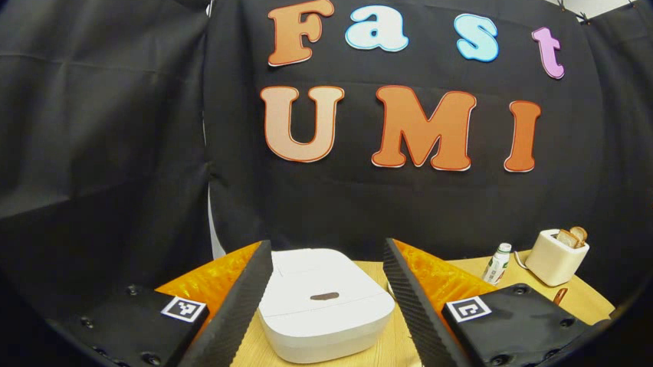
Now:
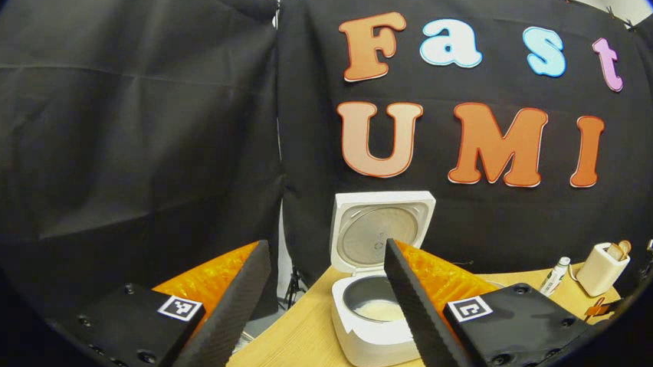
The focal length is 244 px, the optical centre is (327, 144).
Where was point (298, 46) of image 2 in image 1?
[228, 33]
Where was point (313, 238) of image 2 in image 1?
[243, 226]
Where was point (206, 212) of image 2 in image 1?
[130, 200]
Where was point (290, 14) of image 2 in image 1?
[223, 3]
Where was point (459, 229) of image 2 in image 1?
[388, 214]
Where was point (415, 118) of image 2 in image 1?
[337, 101]
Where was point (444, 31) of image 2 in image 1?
[372, 17]
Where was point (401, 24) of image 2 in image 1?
[329, 10]
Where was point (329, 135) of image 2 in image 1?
[254, 122]
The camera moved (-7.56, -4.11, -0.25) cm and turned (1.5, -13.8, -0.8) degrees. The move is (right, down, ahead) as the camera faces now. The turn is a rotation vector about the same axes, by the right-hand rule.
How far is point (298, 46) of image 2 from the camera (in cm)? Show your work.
Same point in image 1: (228, 33)
Lens distortion: too large to triangulate
Depth: about 101.9 cm
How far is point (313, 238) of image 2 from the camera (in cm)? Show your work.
Same point in image 1: (243, 226)
Lens distortion: too large to triangulate
Depth: about 104.4 cm
